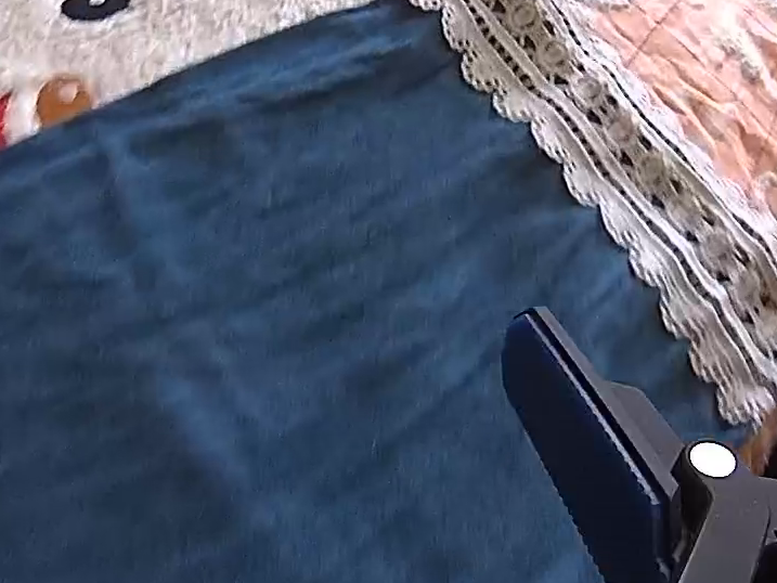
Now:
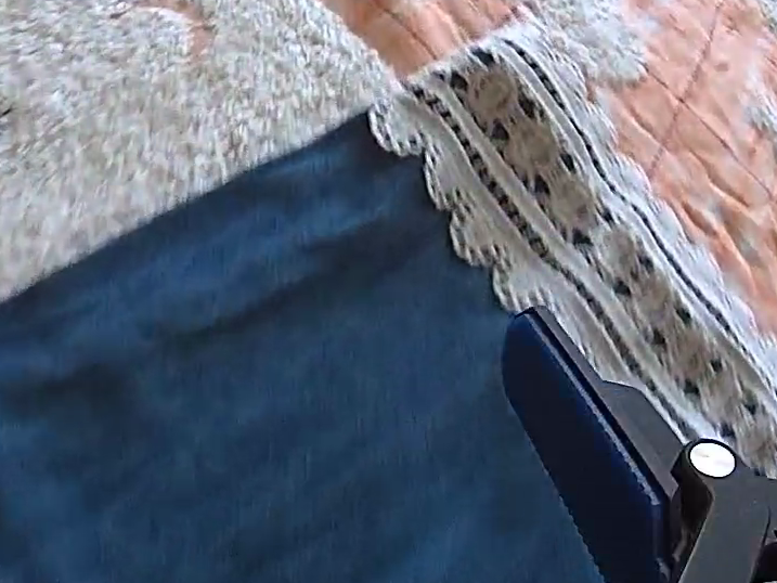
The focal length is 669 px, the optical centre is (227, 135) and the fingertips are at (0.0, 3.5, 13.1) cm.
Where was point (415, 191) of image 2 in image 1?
[435, 34]
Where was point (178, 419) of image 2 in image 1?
[262, 157]
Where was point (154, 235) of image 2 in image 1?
[246, 53]
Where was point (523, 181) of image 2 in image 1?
[516, 39]
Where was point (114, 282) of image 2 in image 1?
[220, 77]
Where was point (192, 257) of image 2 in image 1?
[278, 65]
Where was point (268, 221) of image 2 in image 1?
[331, 47]
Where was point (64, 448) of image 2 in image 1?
[176, 176]
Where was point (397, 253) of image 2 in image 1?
[422, 73]
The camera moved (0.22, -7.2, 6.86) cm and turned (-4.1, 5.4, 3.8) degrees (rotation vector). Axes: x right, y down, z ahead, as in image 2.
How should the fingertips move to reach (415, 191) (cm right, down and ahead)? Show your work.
Match in image 1: (435, 34)
Lens distortion: small
Without the rotation = (435, 34) rotated by (4.1, -5.4, -3.8) degrees = (361, -24)
Parallax in y = -24 - 191 = -215 px
Pixels from centre = -24 - 135 = -159 px
Depth = (focal length * move down - pixels from centre * move ahead) / parallax = (669 * (-7.2) - (-159) * 6.86) / (-215) = (-4816.8 - (-1090.74)) / (-215) = -3726.06 / (-215) = 17.3 cm
Right of the camera = (x - centre x) * depth / focal length = (415 - 227) * 17.3 / 669 = 4.9 cm
Down from the camera = (y - centre y) * depth / focal length = (191 - 135) * 17.3 / 669 = 1.4 cm
Offset = (right, down, depth) - fingertips = (4.9, 1.4, 17.3) - (0.0, 3.5, 13.1) = (4.9, -2.1, 4.2) cm
Between the fingers? no
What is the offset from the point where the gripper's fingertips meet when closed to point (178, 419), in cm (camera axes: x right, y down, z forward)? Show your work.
Match in image 1: (262, 157)
Lens distortion: significant, but it mostly cancels in the depth
Without the rotation = (262, 157) rotated by (4.1, -5.4, -3.8) degrees = (199, 109)
Parallax in y = 109 - 419 = -310 px
Pixels from centre = 109 - 135 = -26 px
Depth = (focal length * move down - pixels from centre * move ahead) / parallax = (669 * (-7.2) - (-26) * 6.86) / (-310) = (-4816.8 - (-178.36)) / (-310) = -4638.44 / (-310) = 15.0 cm
Right of the camera ≈ -1.2 cm
Down from the camera ≈ 6.8 cm
Offset = (right, down, depth) - fingertips = (-1.2, 6.8, 15.0) - (0.0, 3.5, 13.1) = (-1.2, 3.3, 1.9) cm
Between the fingers? no
